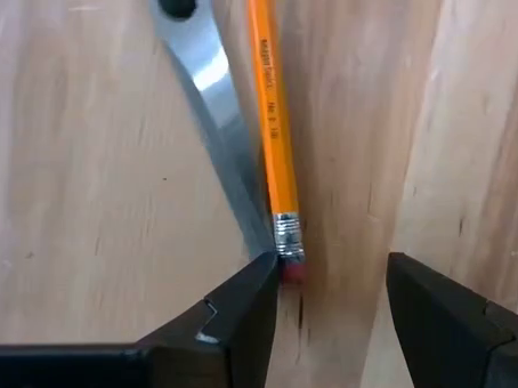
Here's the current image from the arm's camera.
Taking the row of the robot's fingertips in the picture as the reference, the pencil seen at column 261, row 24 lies above it.
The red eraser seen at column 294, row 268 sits 13 mm from the gripper's fingertips.
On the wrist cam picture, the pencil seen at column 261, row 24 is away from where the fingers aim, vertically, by 68 mm up.
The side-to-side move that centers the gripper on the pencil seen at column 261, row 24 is 22 mm to the left.
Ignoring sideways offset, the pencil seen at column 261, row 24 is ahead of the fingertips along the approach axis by 14 mm.
